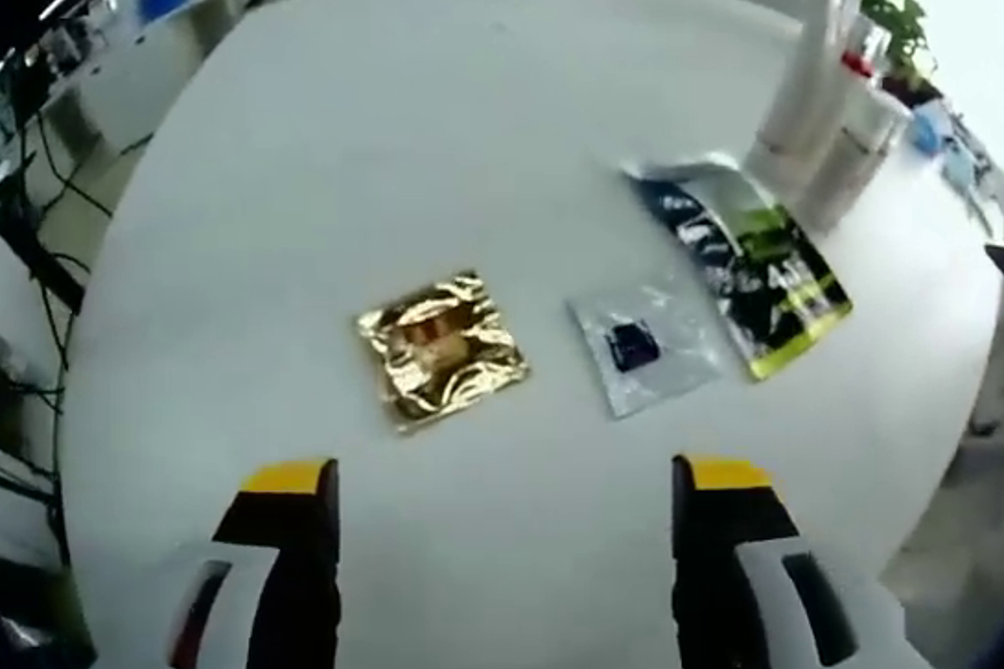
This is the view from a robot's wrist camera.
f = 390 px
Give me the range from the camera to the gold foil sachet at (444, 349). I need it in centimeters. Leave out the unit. 17.3
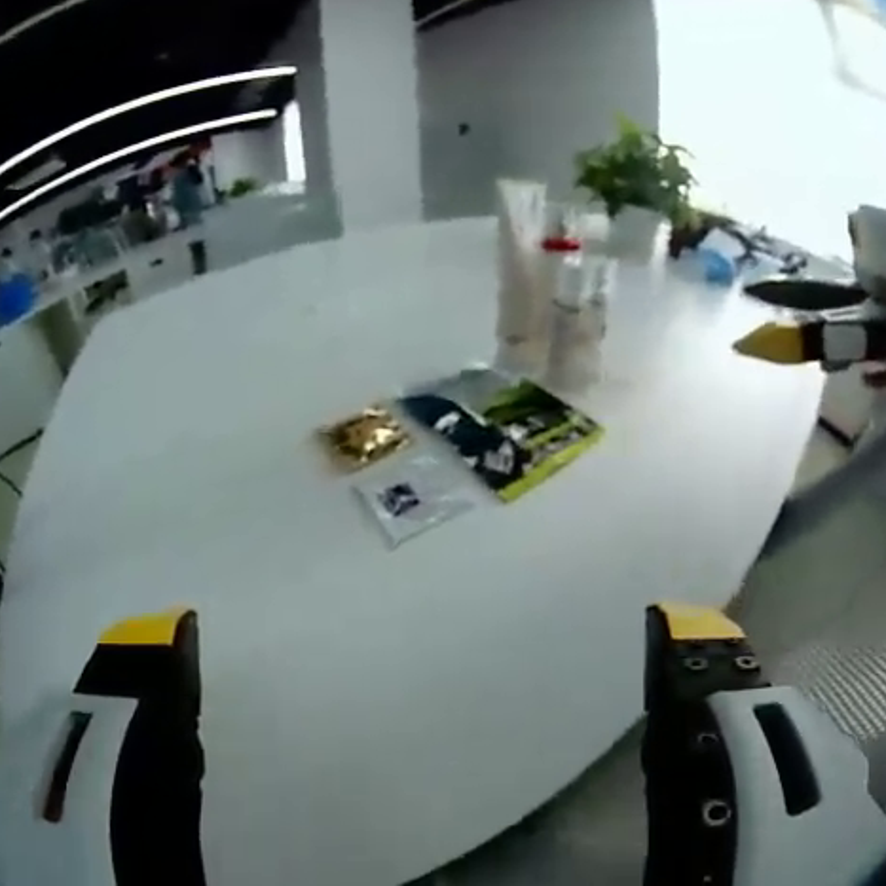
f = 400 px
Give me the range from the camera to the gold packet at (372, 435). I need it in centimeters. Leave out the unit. 32.8
